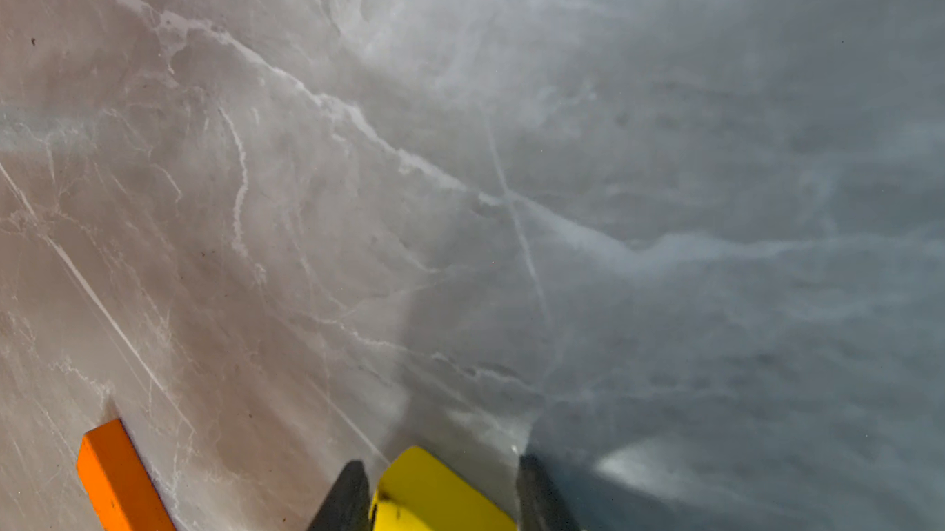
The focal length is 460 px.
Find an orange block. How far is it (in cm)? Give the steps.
Pixel: (134, 518)
Edges: (101, 522), (157, 494)
Size in the image = sqrt((157 - 101)^2 + (522 - 494)^2) = 63 px
Actual size: about 2.7 cm
Distance from the camera = focal length * actual size / size in the image = 460 * 2.7 / 63 = 19.7 cm
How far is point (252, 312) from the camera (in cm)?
14.4
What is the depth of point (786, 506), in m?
0.072
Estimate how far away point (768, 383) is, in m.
0.071
